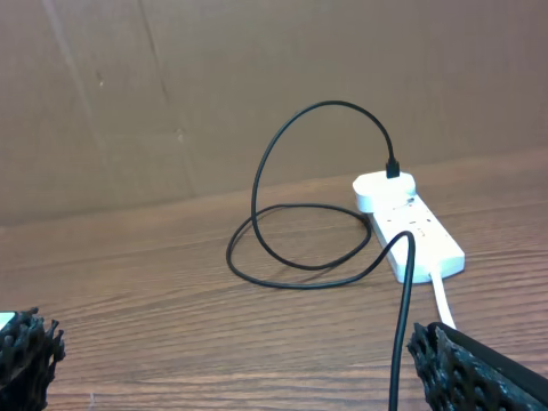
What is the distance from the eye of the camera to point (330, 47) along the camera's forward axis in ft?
1.776

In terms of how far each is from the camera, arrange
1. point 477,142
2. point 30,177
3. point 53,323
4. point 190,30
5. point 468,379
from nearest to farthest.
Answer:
1. point 468,379
2. point 53,323
3. point 190,30
4. point 477,142
5. point 30,177

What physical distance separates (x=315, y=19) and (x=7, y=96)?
512 mm

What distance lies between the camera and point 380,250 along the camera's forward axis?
0.424 m

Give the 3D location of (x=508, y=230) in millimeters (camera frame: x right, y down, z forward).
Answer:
(253, 27, 422)

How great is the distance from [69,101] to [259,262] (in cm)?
42.2

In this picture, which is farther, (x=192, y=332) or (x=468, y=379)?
(x=192, y=332)

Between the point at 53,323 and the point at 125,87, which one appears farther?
the point at 125,87

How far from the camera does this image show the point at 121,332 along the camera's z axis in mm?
368

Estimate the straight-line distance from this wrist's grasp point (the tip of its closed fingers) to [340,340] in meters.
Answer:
0.249

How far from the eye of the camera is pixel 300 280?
1.313 feet

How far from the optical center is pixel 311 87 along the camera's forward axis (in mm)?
567

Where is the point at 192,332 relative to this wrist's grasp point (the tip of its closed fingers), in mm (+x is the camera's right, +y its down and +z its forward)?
(-71, 89, 259)

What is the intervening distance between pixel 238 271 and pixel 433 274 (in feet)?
0.665

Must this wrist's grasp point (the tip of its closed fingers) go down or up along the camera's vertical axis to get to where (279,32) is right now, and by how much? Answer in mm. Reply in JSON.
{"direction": "up", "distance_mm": 283}

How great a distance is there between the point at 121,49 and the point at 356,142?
39.3cm

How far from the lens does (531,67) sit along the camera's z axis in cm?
55.4

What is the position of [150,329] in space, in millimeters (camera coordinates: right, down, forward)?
(-126, 125, 365)

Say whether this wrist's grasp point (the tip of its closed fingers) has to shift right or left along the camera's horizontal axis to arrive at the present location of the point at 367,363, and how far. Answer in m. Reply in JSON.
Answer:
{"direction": "right", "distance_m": 0.081}

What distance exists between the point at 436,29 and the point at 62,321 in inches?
24.06

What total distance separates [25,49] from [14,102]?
0.094m

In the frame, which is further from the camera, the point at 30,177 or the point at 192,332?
the point at 30,177

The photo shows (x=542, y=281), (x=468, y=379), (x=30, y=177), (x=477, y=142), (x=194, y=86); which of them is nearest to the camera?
(x=468, y=379)

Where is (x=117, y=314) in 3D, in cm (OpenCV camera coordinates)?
(-17.3, 12.0, 39.4)

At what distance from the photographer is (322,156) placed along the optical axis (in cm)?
61.7

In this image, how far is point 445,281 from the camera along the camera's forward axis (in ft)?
1.196

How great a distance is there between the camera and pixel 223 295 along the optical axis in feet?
1.305
